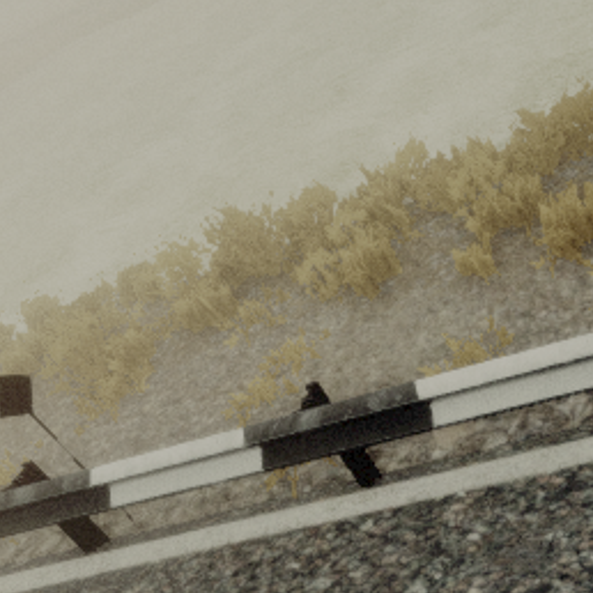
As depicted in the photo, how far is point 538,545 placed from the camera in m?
3.56

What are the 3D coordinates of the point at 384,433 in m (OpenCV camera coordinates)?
(0.47, 0.66, 3.88)

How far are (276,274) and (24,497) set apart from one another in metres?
3.14

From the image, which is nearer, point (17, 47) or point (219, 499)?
point (219, 499)

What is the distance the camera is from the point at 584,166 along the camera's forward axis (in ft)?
19.7

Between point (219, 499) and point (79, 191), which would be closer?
point (219, 499)

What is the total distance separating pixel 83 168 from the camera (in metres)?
16.6

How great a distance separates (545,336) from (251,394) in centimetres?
237

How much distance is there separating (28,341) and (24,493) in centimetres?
382

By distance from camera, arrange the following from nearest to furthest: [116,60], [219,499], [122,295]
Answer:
1. [219,499]
2. [122,295]
3. [116,60]

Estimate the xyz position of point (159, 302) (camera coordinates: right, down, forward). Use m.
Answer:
(-1.38, -0.01, 8.30)

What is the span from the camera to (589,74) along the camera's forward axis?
8.38m

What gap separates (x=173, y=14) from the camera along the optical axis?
1188 inches

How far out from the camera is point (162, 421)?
6.42 m

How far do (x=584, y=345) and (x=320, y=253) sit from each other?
3.40 m

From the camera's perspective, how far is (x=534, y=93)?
345 inches

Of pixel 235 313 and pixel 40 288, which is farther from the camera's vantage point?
pixel 40 288

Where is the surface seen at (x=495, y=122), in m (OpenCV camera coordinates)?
(2.47, -2.16, 8.68)

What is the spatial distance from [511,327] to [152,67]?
19790 millimetres

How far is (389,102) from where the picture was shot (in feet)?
36.2

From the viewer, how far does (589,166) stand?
5.95 m

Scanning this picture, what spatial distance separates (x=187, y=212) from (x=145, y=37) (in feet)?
62.6

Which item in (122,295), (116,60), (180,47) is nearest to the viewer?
(122,295)
